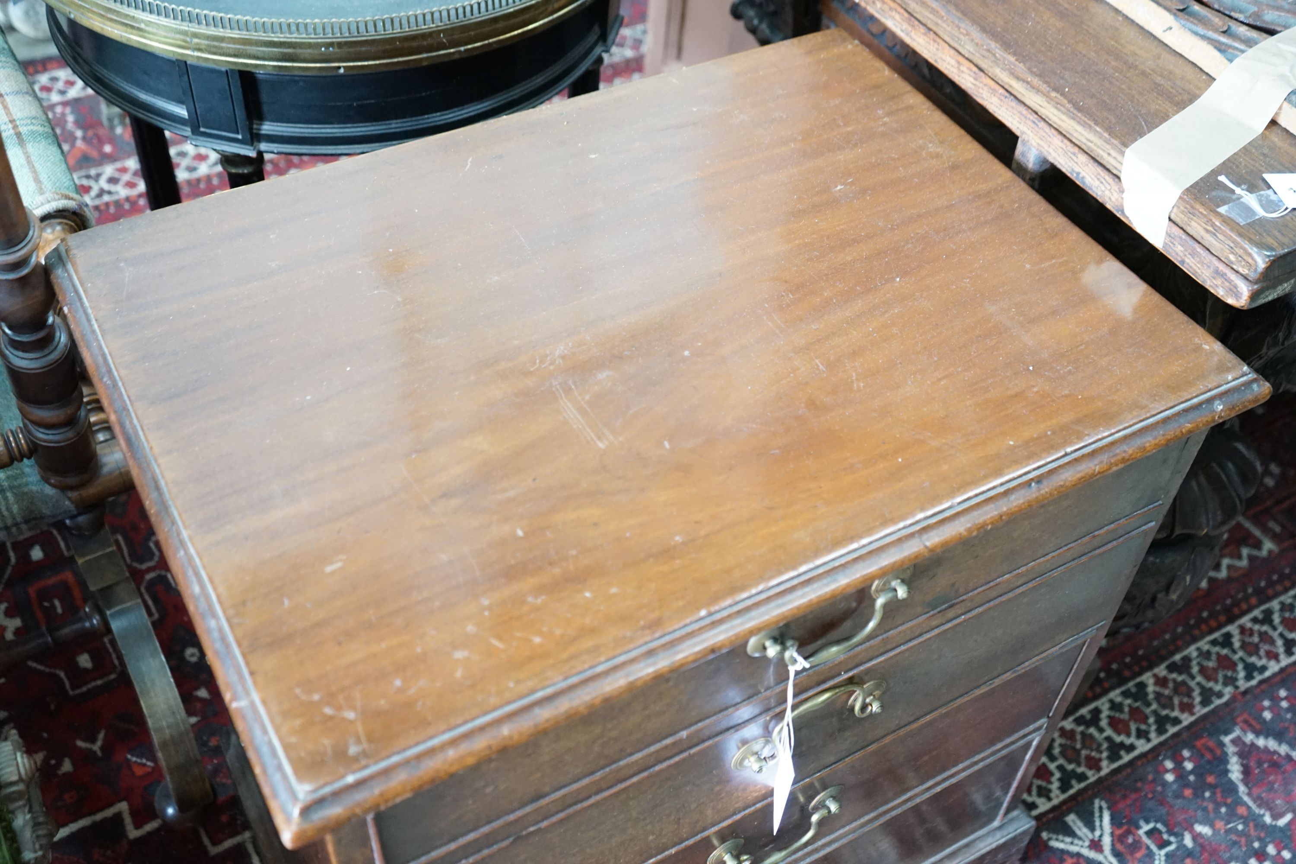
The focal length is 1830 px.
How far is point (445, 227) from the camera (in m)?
1.01
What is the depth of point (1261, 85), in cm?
103.1
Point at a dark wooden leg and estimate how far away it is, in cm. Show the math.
Location: (147, 679)
Edge pixels: (92, 534), (196, 816)
Size in pixels = √((196 - 92)² + (816 - 534)²) = 301 px
Physical size ≈ 20.4 cm
Distance from the camera = focal length × physical size / size in pixels = 1830 × 20.4 / 301 = 124.0 cm
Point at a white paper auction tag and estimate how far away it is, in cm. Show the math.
Location: (786, 745)
Edge pixels: (776, 833), (795, 649)
Size in pixels = √((795 - 776)² + (833 - 649)²) = 185 px
Physical size ≈ 9.7 cm
Distance from the camera = focal length × physical size / size in pixels = 1830 × 9.7 / 185 = 96.0 cm
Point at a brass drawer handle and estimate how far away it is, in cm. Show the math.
Location: (840, 648)
Edge pixels: (752, 655), (907, 592)
Size in pixels = √((907 - 752)² + (655 - 592)²) = 167 px
Physical size ≈ 8.5 cm
Distance from the camera = focal length × physical size / size in pixels = 1830 × 8.5 / 167 = 93.1 cm
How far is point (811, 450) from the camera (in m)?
0.92
